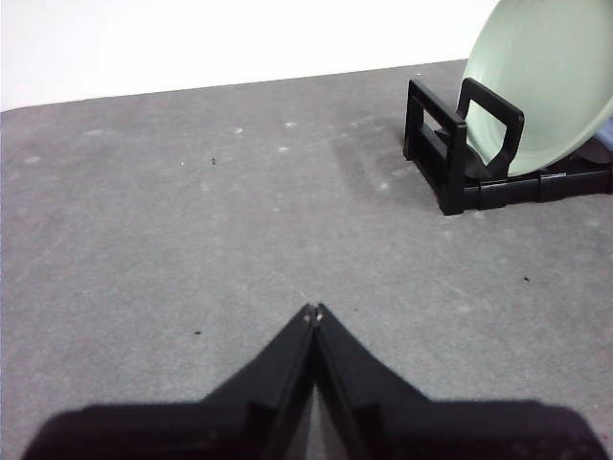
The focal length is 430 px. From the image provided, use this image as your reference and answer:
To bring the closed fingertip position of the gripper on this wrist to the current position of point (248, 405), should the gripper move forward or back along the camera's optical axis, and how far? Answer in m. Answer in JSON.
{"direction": "back", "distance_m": 0.076}

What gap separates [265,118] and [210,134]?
7.6cm

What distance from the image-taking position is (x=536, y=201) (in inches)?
14.38

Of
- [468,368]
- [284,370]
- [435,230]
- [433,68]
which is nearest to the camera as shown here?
[284,370]

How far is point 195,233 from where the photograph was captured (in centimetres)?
35.3

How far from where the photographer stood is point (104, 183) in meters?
0.432

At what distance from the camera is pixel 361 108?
0.562 m

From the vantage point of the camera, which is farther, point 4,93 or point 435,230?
point 4,93

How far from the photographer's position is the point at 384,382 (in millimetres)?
84

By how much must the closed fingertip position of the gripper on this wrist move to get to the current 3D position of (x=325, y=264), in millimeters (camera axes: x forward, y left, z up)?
(181, -8, 2)

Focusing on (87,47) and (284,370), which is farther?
(87,47)

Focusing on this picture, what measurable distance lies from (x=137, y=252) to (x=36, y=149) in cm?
27.7

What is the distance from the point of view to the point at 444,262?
0.308 metres

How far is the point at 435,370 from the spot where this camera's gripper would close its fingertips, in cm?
13.2

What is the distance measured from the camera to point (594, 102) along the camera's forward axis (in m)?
0.313

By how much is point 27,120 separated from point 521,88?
609 millimetres

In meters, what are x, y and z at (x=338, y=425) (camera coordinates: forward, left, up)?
(0.086, -0.005, -0.038)

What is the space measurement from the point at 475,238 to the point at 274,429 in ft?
0.947

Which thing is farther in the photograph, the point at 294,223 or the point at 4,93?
the point at 4,93

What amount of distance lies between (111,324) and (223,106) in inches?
15.33

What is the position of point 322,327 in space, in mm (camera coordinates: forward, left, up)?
(112, -2, -25)

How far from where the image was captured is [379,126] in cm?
51.2

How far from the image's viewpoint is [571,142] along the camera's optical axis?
1.020 ft

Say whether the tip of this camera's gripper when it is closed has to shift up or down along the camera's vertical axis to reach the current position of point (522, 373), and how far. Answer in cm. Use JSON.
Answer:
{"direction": "down", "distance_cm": 4.9}

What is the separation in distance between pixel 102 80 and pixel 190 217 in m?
0.403

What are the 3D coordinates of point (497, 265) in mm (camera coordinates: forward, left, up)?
(302, -127, -24)

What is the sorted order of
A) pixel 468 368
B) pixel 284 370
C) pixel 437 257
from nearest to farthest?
1. pixel 284 370
2. pixel 468 368
3. pixel 437 257
